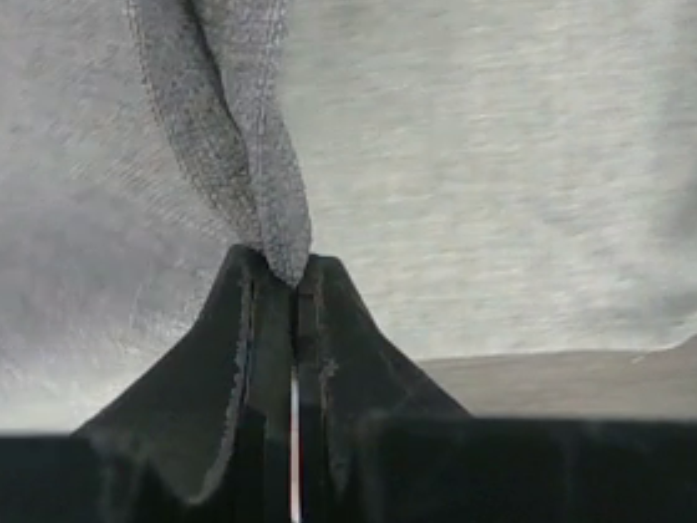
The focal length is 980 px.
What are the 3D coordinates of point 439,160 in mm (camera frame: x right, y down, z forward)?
(25, -28, 268)

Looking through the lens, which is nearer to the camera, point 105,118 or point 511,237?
point 105,118

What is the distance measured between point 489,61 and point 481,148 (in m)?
0.03

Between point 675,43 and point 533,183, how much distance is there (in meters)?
0.05

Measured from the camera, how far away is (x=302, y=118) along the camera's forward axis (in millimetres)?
258

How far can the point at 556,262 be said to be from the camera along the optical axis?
29.1 centimetres

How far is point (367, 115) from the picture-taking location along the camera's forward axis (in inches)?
10.19

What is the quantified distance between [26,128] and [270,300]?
0.513ft

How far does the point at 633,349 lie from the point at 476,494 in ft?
0.96

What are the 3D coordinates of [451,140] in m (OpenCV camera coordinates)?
(0.028, -0.033, 0.265)

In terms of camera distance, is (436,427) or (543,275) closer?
(436,427)

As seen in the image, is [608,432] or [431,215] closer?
[608,432]

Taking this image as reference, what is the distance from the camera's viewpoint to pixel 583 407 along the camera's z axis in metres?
0.33

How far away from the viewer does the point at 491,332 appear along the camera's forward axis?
305 mm

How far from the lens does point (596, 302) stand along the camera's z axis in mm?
301

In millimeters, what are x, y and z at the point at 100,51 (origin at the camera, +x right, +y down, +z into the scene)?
(-62, -53, 238)

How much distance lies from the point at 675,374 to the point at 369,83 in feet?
0.48

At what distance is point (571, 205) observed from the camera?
0.28 m

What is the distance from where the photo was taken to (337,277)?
0.428 ft

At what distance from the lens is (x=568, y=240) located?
0.29 meters

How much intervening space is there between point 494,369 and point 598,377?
3.4 centimetres

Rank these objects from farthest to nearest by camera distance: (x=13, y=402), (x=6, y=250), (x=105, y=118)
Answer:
(x=13, y=402) > (x=6, y=250) > (x=105, y=118)

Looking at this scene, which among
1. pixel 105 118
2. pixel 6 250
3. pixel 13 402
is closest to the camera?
pixel 105 118
